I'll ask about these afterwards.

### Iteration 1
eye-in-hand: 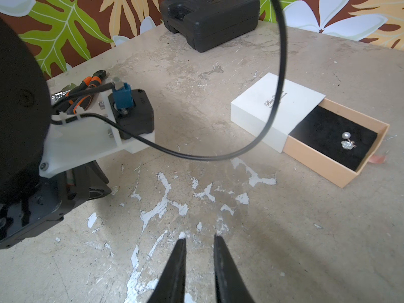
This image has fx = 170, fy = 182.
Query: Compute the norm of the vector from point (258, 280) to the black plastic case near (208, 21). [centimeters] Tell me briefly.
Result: About 44.3 centimeters apart.
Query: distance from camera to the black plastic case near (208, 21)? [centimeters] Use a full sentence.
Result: The camera is 37.9 centimeters from the black plastic case near (208, 21).

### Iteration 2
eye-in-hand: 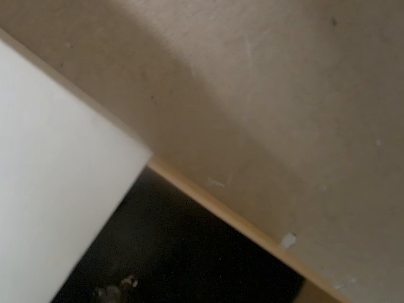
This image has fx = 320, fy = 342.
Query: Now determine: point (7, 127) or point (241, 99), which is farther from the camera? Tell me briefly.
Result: Point (241, 99) is more distant.
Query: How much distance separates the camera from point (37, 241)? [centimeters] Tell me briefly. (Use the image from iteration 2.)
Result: 6.5 centimeters.
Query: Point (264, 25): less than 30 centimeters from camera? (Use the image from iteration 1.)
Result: No
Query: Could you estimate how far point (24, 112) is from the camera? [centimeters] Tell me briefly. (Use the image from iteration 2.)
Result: 5.9 centimeters or so.
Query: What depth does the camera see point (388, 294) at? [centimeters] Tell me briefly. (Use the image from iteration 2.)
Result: Maybe 16.0 centimeters.
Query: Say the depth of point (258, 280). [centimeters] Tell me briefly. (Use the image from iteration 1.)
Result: It's roughly 16.0 centimeters from the lens.
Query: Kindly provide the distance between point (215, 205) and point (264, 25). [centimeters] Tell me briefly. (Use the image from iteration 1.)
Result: I'd say 49.0 centimeters.
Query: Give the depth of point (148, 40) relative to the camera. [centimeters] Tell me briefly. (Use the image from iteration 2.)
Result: The camera is 9.9 centimeters from point (148, 40).
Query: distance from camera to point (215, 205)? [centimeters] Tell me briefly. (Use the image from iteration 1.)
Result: Around 20.4 centimeters.
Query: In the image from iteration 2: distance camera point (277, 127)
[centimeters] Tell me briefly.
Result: It's 12.4 centimeters away.
